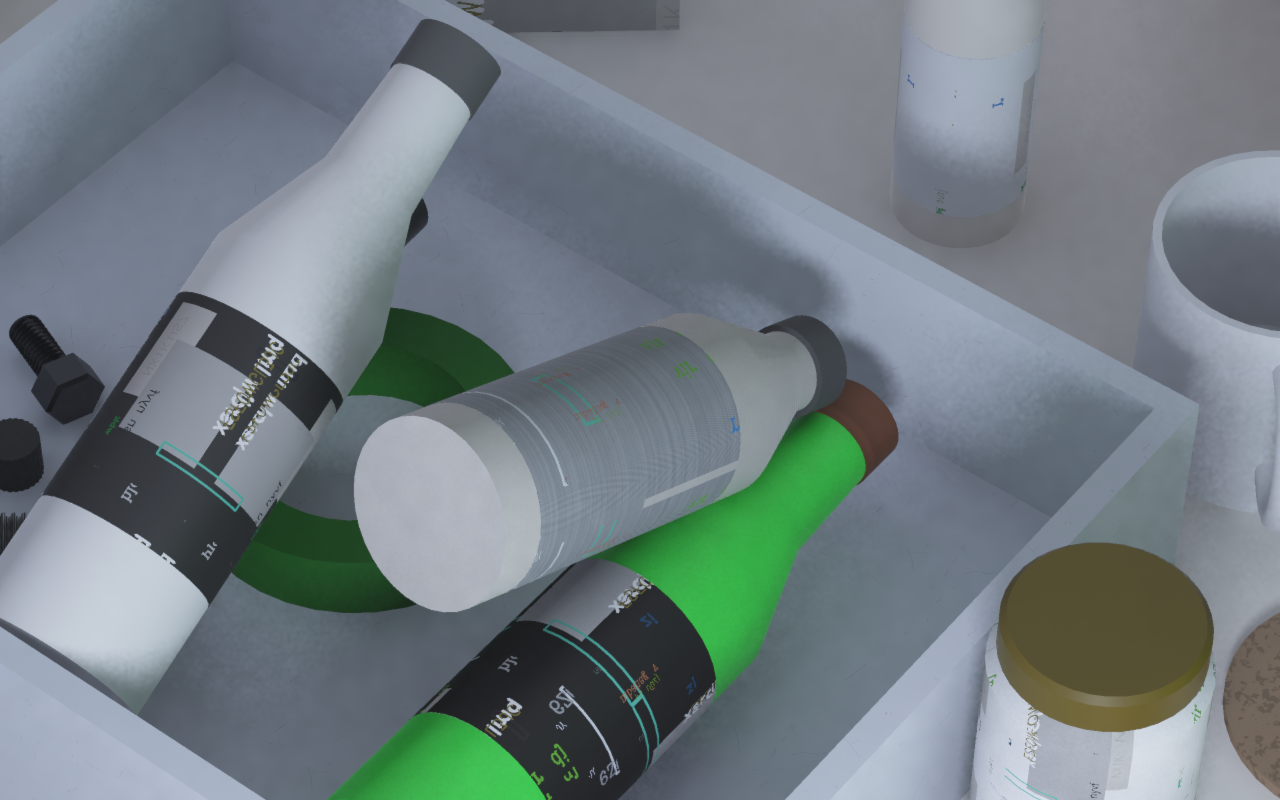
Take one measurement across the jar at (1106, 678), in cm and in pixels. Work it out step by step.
True span ≈ 6.4 cm
Endpoints: (984, 665), (1213, 690)
Span in the image = √((1213 - 984)² + (690 - 665)²) = 230 px
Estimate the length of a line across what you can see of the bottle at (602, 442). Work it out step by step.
True span ≈ 5.7 cm
Endpoints: (568, 353), (638, 535)
Span in the image = √((638 - 568)² + (535 - 353)²) = 195 px
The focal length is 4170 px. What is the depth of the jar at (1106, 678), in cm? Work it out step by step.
Distance from the camera = focal length · true span / span in the image = 4170 · 6.4 / 230 = 116.0 cm
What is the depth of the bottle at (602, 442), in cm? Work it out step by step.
Distance from the camera = focal length · true span / span in the image = 4170 · 5.7 / 195 = 121.9 cm
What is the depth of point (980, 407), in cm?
132.7
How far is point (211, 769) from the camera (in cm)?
117.4
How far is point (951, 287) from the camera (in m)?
1.307
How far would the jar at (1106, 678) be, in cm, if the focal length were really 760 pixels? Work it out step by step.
Distance from the camera = focal length · true span / span in the image = 760 · 6.4 / 230 = 21.1 cm
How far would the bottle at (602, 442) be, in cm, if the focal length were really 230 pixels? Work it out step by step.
Distance from the camera = focal length · true span / span in the image = 230 · 5.7 / 195 = 6.7 cm
